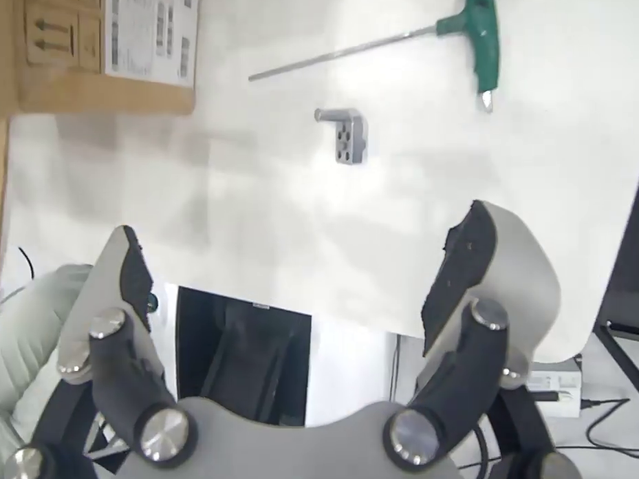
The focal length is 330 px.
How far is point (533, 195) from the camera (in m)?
0.231
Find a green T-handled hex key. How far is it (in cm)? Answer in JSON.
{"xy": [482, 30], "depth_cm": 20.5}
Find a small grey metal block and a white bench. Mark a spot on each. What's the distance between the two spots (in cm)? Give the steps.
Small grey metal block: pixel (350, 135), depth ≈ 25.3 cm
White bench: pixel (277, 171), depth ≈ 29.7 cm
Difference across the image ≈ 6.4 cm
Depth difference = 29.7 - 25.3 = 4.4 cm
Total distance = sqrt(difference across the image^2 + depth difference^2) = sqrt(6.4^2 + 4.4^2) = 7.8 cm
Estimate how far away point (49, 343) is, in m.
0.741
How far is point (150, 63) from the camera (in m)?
0.240
